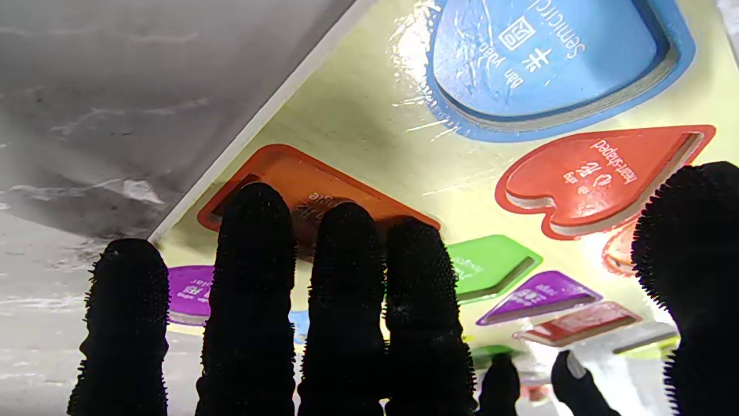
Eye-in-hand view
1. Which is nearer to the camera, would you say: point (x=5, y=224) or point (x=300, y=82)?
Point (x=300, y=82).
2. Quick one: depth of point (x=534, y=49)? Round it.
0.09 m.
3. Tell me the distance from the viewpoint to point (x=212, y=260). Round it.
0.13 m.
4. Kindly provide the distance between point (x=212, y=260) and point (x=437, y=9). Round it.
0.09 m.
5. How much distance separates the camera from point (x=80, y=322)? Round it.
0.16 m.
